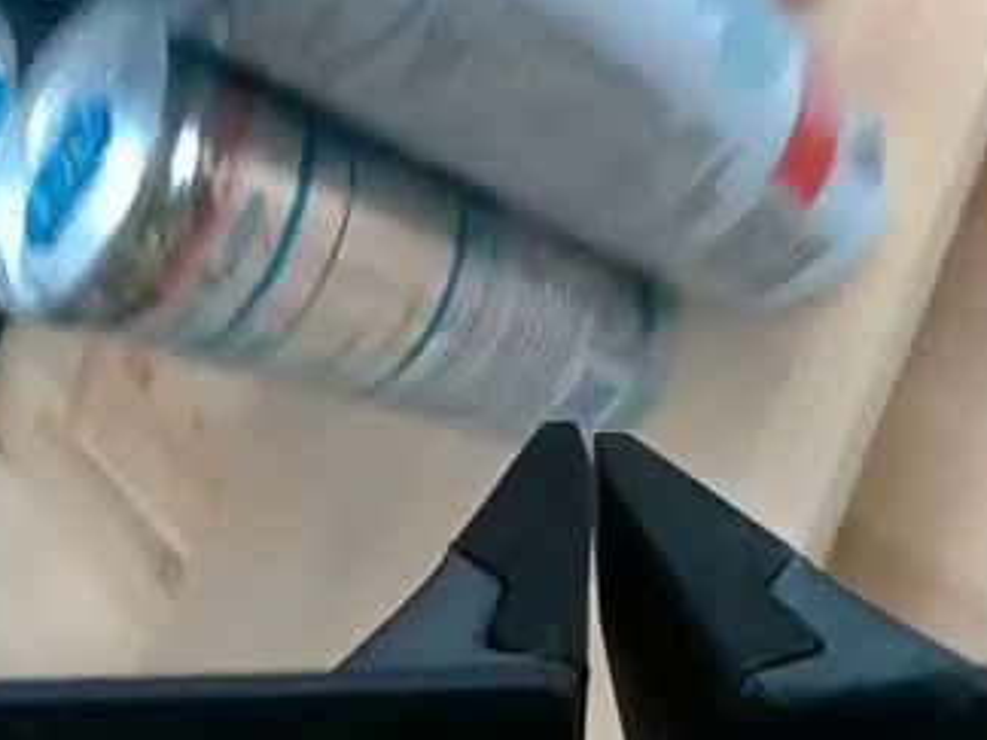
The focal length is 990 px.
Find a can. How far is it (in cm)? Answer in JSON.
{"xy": [202, 223], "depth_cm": 14.4}
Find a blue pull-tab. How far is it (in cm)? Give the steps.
Pixel: (74, 159)
Endpoints: (31, 241), (102, 99)
Span in the image = √((102 − 31)² + (241 − 99)²) = 159 px
True span ≈ 2.5 cm
Depth = focal length × true span ÷ span in the image = 990 × 2.5 ÷ 159 = 15.6 cm
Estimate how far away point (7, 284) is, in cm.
15.6
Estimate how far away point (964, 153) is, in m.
0.202
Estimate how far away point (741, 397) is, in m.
0.216
